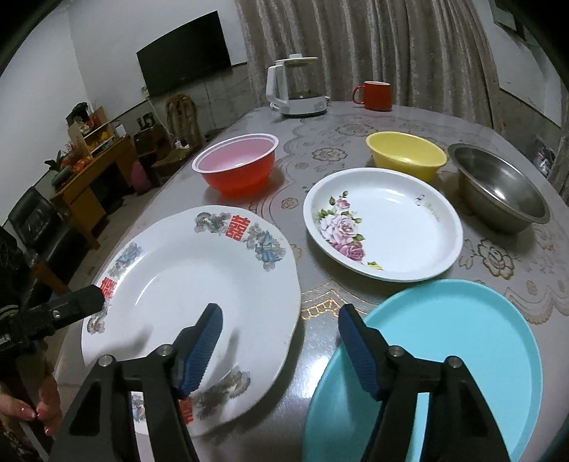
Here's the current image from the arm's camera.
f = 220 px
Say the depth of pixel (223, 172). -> ~8.9 inches.
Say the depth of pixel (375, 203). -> ~8.4 inches.
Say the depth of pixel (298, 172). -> ~11.6 inches.
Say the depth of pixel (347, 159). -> ~11.9 inches.
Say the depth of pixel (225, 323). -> ~5.9 inches.
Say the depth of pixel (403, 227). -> ~7.4 inches.
